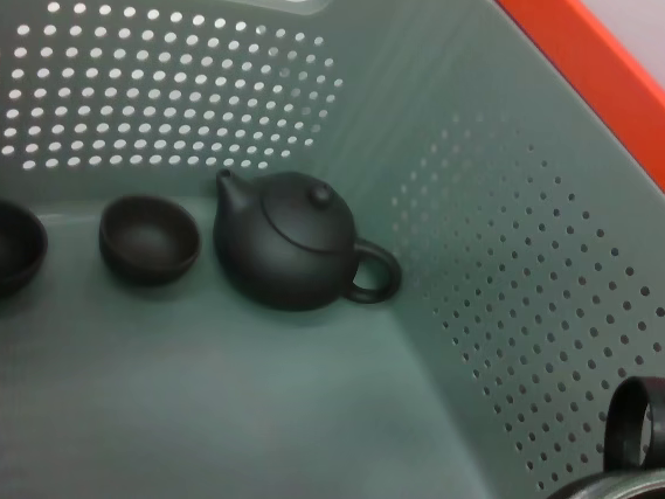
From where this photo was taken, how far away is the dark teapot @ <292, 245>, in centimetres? 34.8
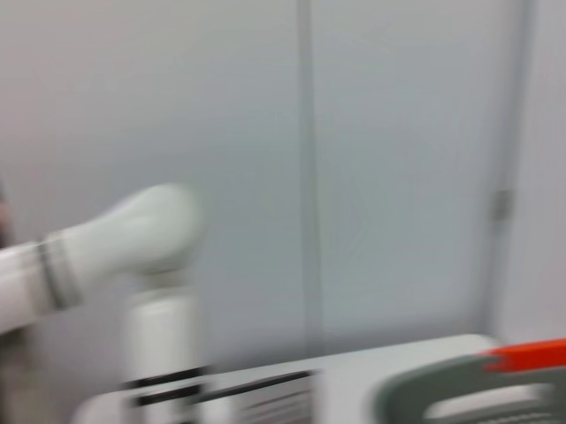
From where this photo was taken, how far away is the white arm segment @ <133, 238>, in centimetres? 39.4
